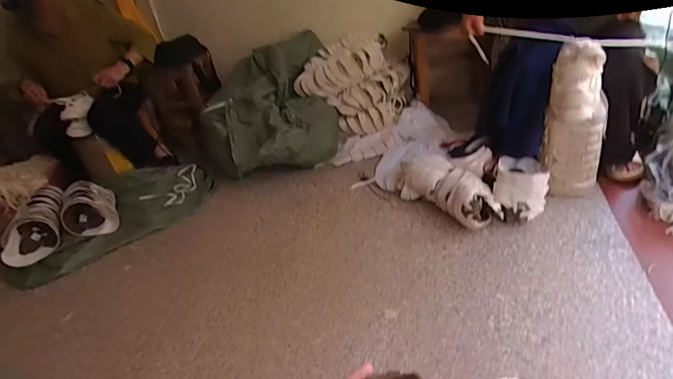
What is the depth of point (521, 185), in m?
1.268
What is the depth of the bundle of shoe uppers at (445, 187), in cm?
136.0
